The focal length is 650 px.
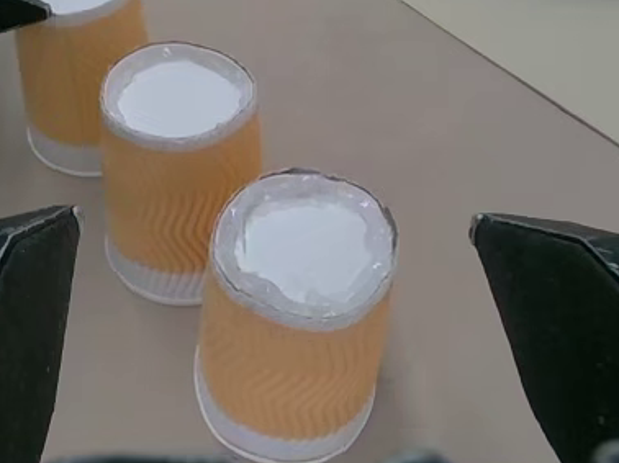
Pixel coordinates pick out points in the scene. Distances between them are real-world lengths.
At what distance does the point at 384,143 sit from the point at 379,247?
0.513 feet

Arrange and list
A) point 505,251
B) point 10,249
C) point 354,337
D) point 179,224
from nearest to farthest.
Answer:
point 10,249, point 505,251, point 354,337, point 179,224

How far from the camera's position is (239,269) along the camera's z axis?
17.2cm

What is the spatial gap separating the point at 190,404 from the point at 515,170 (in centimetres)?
19.2

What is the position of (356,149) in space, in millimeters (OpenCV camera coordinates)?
(22, -41, 323)

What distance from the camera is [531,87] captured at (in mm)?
369

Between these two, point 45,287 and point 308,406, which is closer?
point 45,287

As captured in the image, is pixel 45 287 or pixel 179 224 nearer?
pixel 45 287

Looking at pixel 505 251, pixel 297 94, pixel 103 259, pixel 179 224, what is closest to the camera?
pixel 505 251

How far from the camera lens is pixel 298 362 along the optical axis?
0.585ft

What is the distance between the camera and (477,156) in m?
0.33

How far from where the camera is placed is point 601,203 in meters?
0.32

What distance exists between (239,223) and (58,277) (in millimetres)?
97

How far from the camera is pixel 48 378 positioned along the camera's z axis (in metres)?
0.08

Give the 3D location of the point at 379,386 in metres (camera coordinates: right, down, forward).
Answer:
(0.025, 0.057, 0.249)

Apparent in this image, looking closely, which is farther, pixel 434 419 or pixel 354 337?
pixel 434 419

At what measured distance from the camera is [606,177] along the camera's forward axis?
13.02 inches

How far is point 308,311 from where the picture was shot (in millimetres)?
166

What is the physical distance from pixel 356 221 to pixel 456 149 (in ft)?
0.52

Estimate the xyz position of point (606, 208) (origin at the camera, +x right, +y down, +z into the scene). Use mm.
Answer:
(137, -11, 318)

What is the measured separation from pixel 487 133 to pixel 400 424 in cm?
16.6

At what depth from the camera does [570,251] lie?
81 millimetres

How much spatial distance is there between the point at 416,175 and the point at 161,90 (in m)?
0.14
